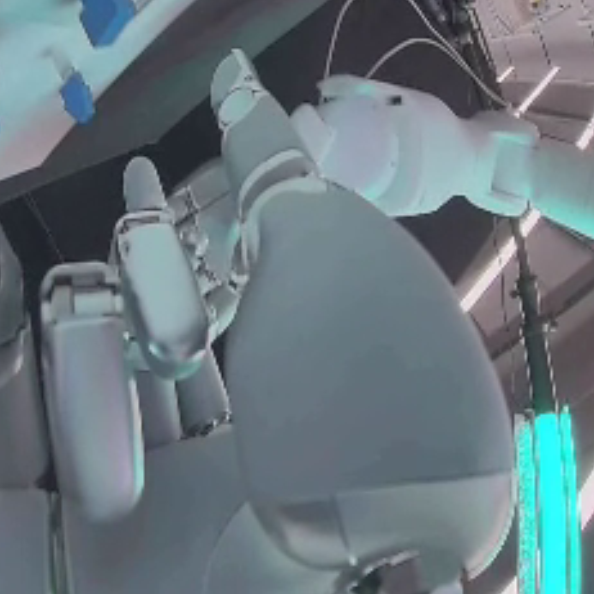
What distance separates point (11, 150) from the camera?
A. 35.9 cm
B. 20.4 cm
C. 110.3 cm
D. 62.9 cm
Answer:
B
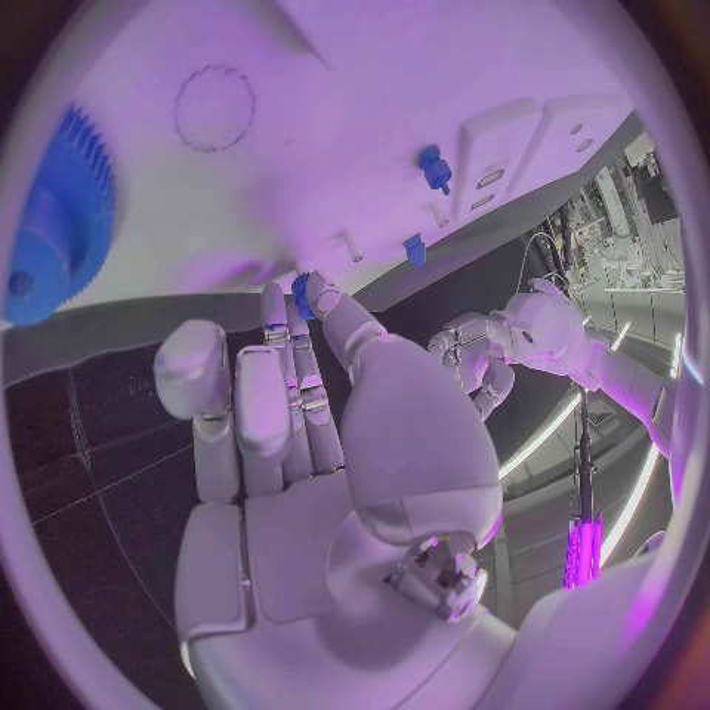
What distance separates point (283, 228) from the camera?
A. 6.9 cm
B. 4.8 cm
C. 14.4 cm
D. 10.0 cm
Answer:
D
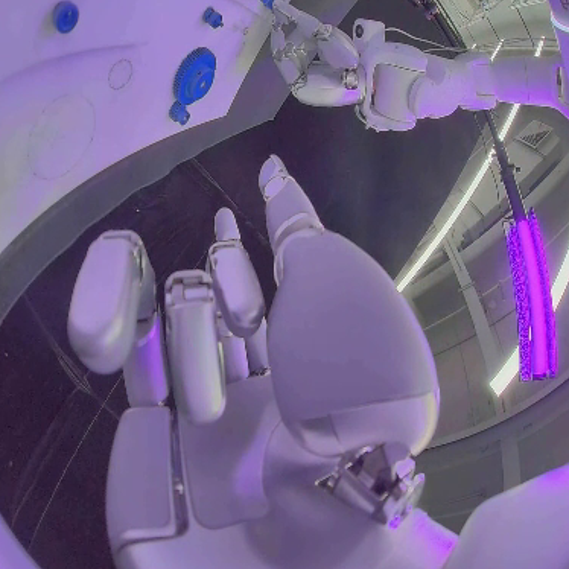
What distance separates point (160, 57) from the camera?
A. 4.1 cm
B. 8.5 cm
C. 5.9 cm
D. 12.2 cm
Answer:
D
